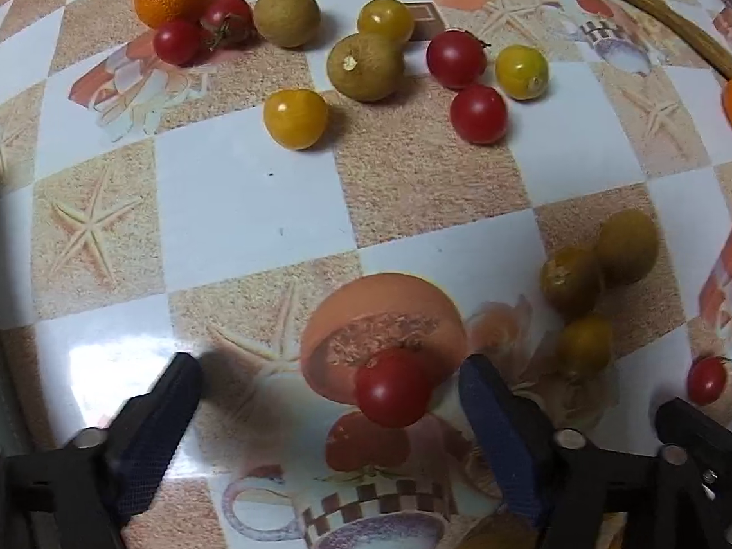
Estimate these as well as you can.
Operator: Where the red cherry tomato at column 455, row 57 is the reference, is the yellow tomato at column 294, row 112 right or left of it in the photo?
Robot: Left.
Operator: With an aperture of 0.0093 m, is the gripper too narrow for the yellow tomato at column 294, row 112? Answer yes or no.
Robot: Yes.
